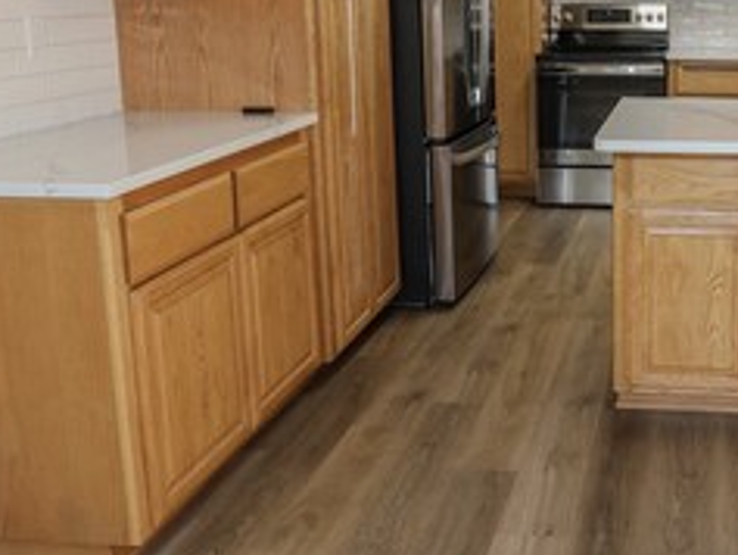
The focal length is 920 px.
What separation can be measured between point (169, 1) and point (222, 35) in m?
0.20

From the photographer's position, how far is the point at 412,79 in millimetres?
3714

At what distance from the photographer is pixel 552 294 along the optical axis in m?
3.97

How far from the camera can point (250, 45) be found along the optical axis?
10.1 ft

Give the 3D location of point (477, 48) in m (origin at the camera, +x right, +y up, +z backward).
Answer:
(0.48, 1.02, -4.05)

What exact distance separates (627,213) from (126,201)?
1344 millimetres

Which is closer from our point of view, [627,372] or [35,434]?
[35,434]

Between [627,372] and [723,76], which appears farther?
[723,76]

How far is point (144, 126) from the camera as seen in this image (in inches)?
114

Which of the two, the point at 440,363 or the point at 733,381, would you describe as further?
the point at 440,363

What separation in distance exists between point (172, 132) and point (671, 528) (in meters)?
1.70

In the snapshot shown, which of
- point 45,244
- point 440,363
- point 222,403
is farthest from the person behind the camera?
point 440,363

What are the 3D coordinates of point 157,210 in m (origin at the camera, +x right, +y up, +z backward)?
(-0.46, 0.17, -2.30)

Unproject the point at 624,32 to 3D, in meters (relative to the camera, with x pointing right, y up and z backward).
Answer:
(1.56, 1.50, -5.38)

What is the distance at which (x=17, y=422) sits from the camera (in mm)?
2374

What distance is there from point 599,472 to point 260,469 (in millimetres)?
944

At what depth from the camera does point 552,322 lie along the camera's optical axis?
3661 millimetres

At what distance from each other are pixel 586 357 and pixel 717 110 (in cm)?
103

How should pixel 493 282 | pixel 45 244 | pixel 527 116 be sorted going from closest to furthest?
1. pixel 45 244
2. pixel 493 282
3. pixel 527 116

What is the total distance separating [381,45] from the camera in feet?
11.8

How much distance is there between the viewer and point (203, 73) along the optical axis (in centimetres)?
316

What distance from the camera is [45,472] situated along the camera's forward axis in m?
2.39

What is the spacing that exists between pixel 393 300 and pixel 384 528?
1645 mm
